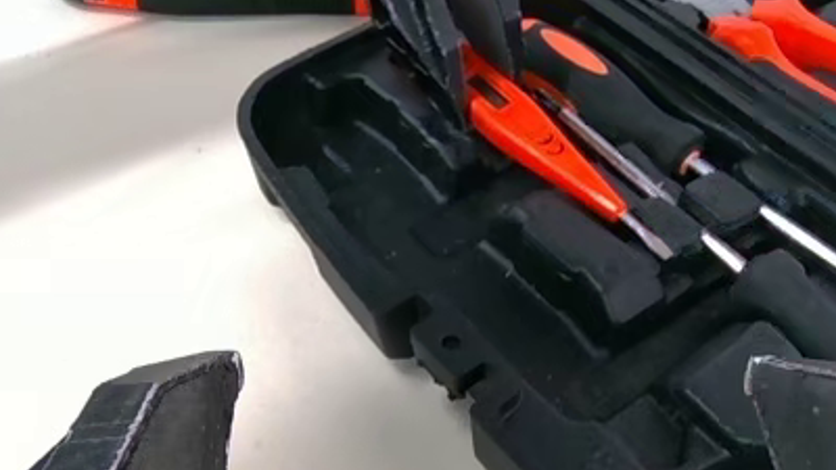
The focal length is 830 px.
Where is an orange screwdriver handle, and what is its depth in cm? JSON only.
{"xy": [508, 118], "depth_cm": 25.8}
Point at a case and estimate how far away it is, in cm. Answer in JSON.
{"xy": [598, 358], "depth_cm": 23.3}
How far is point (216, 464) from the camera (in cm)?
9.4
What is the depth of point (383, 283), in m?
0.222
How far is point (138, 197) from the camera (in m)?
0.270
